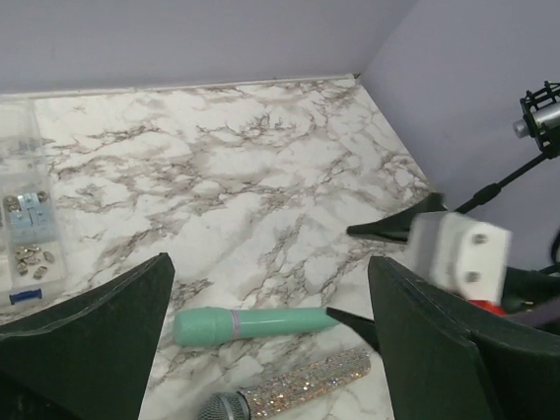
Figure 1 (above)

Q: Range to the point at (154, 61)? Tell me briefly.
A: Approximately 23.5 in.
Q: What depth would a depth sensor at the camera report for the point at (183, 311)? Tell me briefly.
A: It's 17.3 in away.
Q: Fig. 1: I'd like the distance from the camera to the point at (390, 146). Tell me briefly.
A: 33.1 in from the camera.
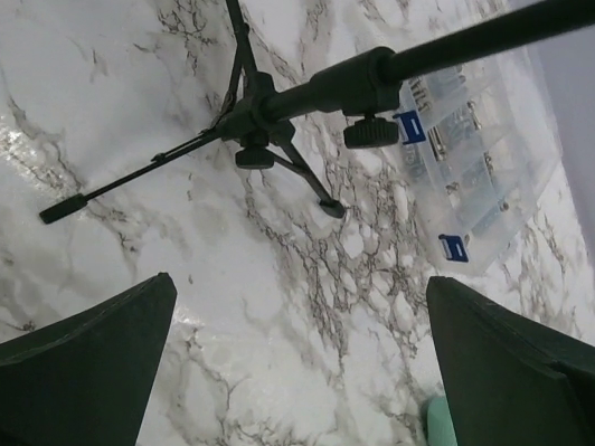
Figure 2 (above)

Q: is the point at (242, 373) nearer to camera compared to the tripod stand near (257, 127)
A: No
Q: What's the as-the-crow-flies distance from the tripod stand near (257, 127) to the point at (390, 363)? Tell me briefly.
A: My estimate is 10.4 in.
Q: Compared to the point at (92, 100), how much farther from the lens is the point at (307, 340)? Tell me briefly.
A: The point at (307, 340) is 3.4 in farther back.
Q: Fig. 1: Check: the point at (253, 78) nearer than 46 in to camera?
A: Yes
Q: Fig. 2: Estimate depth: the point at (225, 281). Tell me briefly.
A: Maybe 11.8 in.
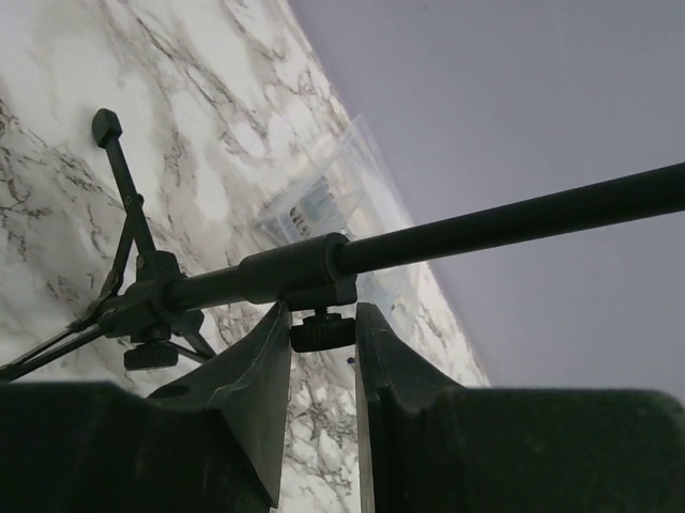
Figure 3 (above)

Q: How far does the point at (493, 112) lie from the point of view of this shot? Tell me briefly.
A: Maybe 18.7 in.
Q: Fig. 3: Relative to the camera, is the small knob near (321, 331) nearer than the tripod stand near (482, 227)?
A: No
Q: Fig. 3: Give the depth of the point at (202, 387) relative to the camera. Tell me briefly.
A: About 3.0 in from the camera.
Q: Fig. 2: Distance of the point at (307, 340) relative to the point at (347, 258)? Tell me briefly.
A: Just about 2.9 in.
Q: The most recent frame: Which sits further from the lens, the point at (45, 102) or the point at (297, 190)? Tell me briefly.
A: The point at (297, 190) lies farther out.
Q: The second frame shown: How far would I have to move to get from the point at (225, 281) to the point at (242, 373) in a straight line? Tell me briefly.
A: Best guess: 2.7 in.
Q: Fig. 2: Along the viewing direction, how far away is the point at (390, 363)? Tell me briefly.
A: I'd say 15.4 in.
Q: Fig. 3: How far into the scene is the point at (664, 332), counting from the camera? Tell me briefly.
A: I'd estimate 24.2 in.
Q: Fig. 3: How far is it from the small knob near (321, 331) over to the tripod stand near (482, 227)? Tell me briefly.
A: That's roughly 2.3 in.
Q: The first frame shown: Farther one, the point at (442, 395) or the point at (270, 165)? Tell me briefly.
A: The point at (270, 165) is more distant.
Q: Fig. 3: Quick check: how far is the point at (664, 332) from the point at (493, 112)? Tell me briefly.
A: Just about 17.0 in.
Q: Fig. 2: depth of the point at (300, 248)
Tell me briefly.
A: I'd say 13.1 in.
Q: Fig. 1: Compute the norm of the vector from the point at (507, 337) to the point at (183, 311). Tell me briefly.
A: That's roughly 16.1 in.
